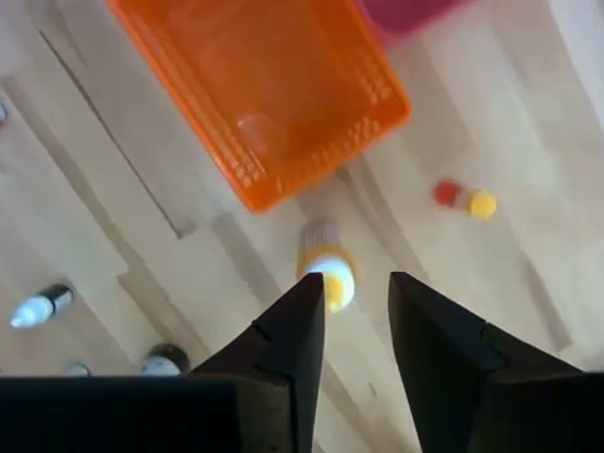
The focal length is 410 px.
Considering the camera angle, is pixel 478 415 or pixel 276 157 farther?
pixel 276 157

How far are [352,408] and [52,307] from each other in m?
0.235

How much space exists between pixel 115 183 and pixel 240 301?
12.4cm

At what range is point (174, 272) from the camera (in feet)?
1.021

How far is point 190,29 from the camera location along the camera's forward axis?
27.7 cm

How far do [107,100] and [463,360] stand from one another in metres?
0.297

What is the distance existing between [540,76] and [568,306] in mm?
176

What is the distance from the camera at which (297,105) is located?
28.5cm

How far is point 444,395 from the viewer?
0.235 ft

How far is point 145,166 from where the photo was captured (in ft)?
0.976

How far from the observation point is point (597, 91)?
0.277 metres

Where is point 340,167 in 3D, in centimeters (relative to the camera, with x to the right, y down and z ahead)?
(2.8, -4.2, 29.4)

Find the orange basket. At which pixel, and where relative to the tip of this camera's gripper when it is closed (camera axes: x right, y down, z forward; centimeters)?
(266,88), offset (-4.2, -11.3, 17.6)

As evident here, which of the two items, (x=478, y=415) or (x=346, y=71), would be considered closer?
(x=478, y=415)

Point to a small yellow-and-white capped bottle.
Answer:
(326, 271)

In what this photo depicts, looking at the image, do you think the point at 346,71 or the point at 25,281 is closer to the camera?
the point at 346,71

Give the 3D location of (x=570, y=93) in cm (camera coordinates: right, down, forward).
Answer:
(19.2, -9.5, 27.8)

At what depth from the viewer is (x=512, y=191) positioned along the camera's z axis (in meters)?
0.293

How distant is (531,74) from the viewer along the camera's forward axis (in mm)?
277
